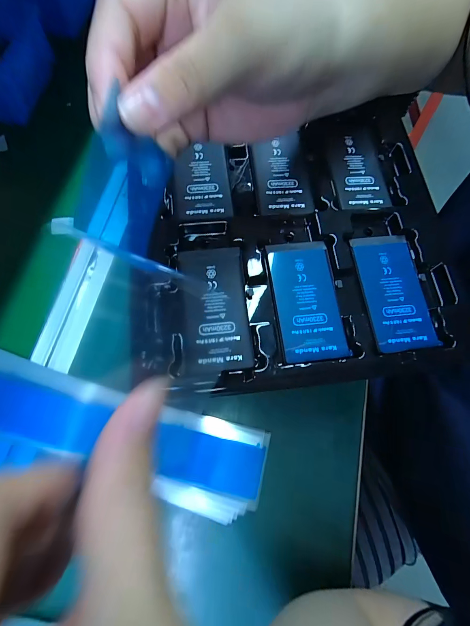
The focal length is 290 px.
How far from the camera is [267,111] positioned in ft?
0.48

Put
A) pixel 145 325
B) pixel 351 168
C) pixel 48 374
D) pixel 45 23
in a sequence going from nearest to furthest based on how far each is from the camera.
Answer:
pixel 145 325 → pixel 351 168 → pixel 48 374 → pixel 45 23

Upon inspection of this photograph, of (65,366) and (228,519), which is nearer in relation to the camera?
(228,519)

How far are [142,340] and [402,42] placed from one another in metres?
0.26

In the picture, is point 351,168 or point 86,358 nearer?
point 351,168

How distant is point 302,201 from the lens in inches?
8.71

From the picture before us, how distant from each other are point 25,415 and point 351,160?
14.18 inches

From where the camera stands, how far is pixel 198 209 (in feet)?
0.70

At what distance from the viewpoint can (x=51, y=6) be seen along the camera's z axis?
14.66 inches

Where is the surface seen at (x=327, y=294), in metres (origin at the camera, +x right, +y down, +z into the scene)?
(0.064, -0.012, 0.201)

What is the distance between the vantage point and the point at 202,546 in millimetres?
256

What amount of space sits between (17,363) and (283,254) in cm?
27.4

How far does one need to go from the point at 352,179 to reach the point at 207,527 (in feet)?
1.05

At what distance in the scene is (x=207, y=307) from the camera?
0.635 feet

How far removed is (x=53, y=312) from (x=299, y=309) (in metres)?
0.27

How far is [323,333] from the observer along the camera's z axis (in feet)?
0.63

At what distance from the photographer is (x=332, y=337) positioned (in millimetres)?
192

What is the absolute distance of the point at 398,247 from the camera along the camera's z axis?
21.5cm

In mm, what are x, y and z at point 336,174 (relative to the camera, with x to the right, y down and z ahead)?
(81, -111, 232)

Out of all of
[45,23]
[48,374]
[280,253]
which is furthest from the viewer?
[45,23]

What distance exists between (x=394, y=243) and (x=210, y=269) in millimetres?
138

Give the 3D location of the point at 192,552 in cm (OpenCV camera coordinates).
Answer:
(-3.7, 20.7, 25.2)
